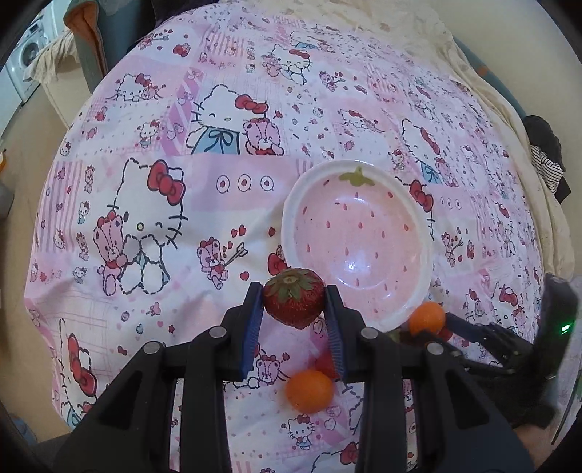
depth at the strawberry at column 294, row 296 (centimetres): 10.3
distance from camera to the cartoon-print sheet at column 144, row 218 (centimetres): 17.3
est. distance the cartoon-print sheet at column 144, row 218 to the strawberry at column 294, row 296 (centimetres): 15.9
farther from viewpoint the surface at column 293, row 277 vs the surface at column 321, row 356: surface at column 321, row 356
the surface at column 248, row 393 depth (centimetres): 16.0
the surface at column 269, row 403 camera range (centimetres): 16.2
spatial distance the surface at column 293, row 277 to the surface at column 290, row 149 (centimetres): 17.4
the surface at column 341, row 229 depth estimate (centimetres): 25.2
